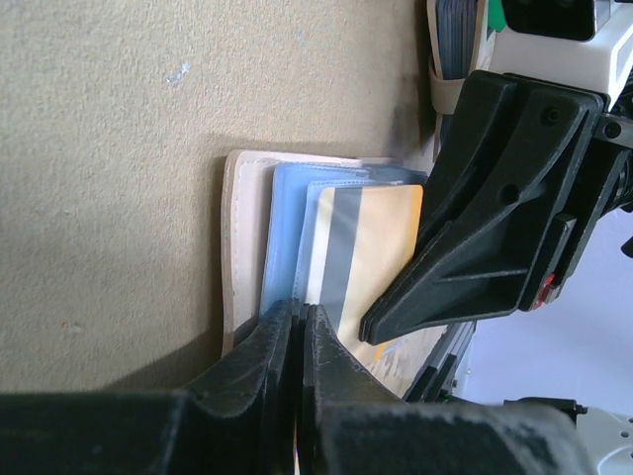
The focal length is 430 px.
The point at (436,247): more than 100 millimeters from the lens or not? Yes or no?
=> yes
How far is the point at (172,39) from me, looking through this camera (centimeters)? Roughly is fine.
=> 10
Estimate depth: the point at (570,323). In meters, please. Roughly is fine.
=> 0.65
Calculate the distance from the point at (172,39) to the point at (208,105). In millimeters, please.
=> 18
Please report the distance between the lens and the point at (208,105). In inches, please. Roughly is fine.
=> 4
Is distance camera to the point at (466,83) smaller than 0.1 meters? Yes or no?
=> no
